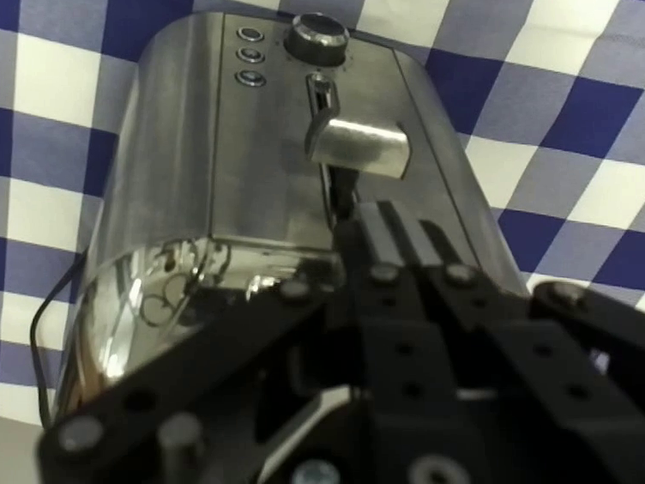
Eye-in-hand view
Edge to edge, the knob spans 3 centimeters.
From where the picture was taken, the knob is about 27 centimeters away.
